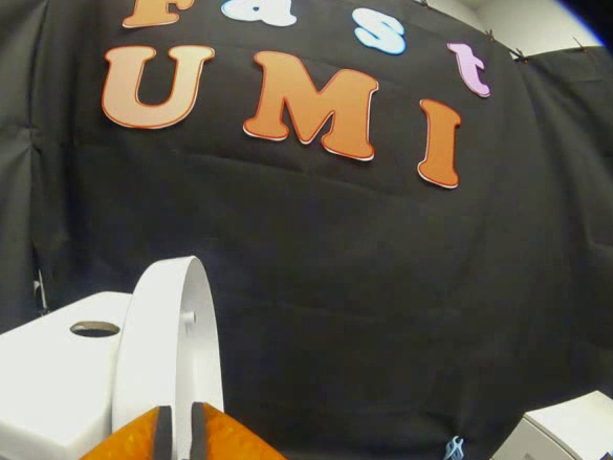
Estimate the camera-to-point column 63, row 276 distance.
It's about 88.6 centimetres away.
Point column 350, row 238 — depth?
The depth is 104.7 centimetres.
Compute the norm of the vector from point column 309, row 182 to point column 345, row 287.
The distance is about 37.3 centimetres.
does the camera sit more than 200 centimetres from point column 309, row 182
No.
